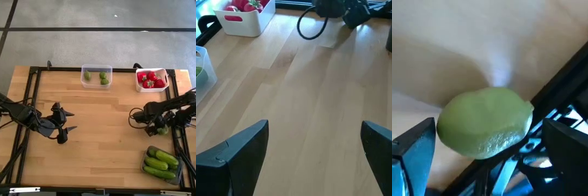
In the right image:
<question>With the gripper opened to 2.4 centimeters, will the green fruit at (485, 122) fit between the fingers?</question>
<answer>no</answer>
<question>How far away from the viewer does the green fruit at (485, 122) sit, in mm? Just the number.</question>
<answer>107</answer>
